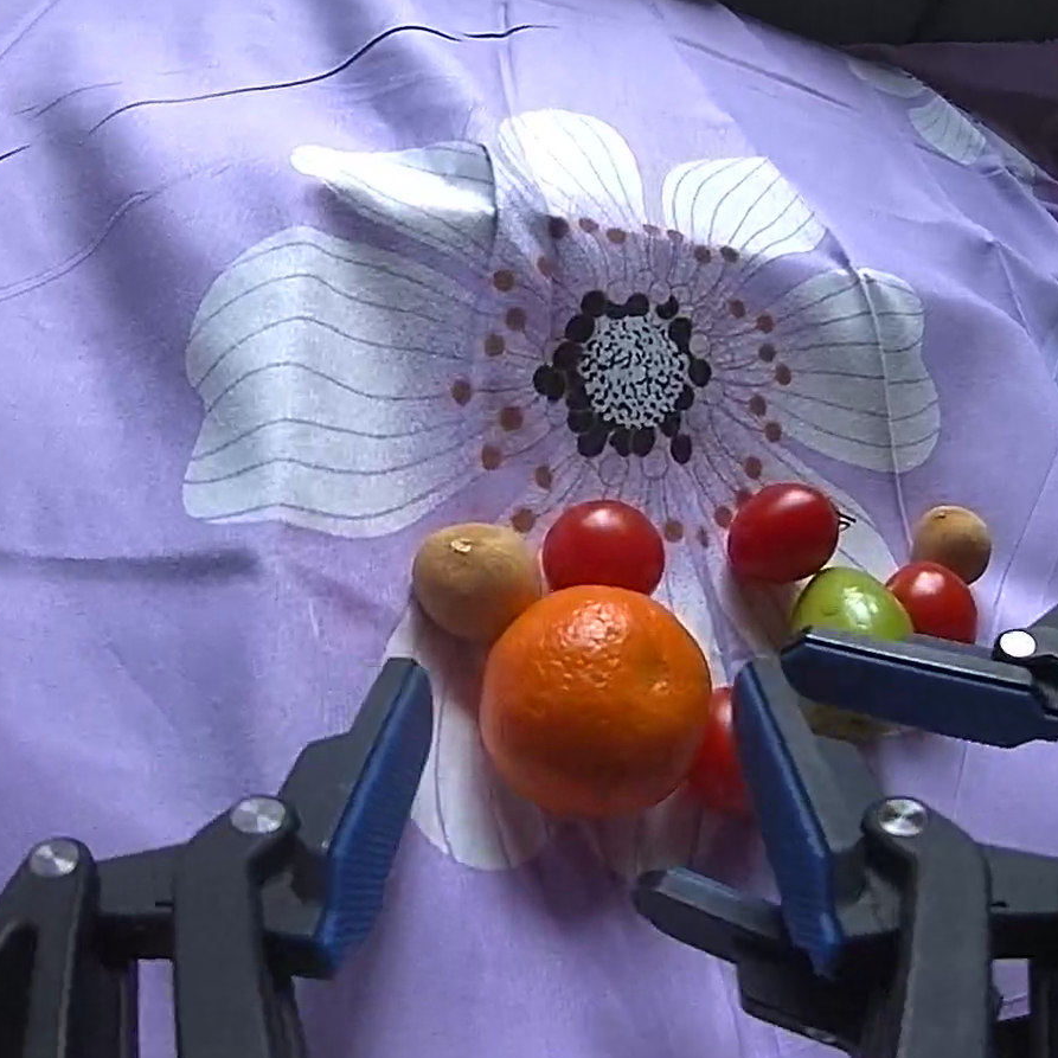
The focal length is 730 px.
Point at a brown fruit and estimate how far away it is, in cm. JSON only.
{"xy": [475, 571], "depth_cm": 14.5}
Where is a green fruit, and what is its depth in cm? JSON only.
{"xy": [844, 598], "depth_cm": 16.7}
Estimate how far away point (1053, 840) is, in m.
0.168
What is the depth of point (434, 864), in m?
0.116
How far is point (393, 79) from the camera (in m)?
0.231
